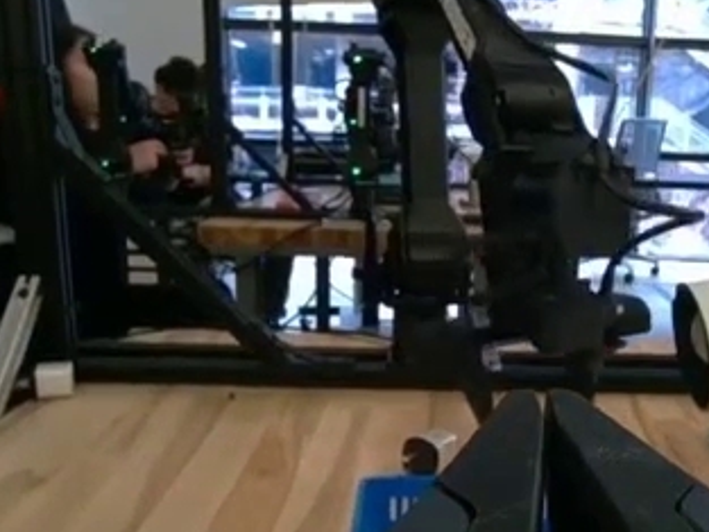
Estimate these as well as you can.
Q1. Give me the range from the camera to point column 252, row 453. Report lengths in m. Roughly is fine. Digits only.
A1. 0.61

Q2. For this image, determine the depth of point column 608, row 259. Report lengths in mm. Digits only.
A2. 473

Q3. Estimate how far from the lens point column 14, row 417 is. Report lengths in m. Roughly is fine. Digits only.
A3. 0.70

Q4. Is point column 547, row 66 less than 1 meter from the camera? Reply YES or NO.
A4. YES.

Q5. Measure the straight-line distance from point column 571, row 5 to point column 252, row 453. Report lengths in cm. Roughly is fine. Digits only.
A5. 412

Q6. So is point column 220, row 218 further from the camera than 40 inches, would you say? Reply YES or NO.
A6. YES.

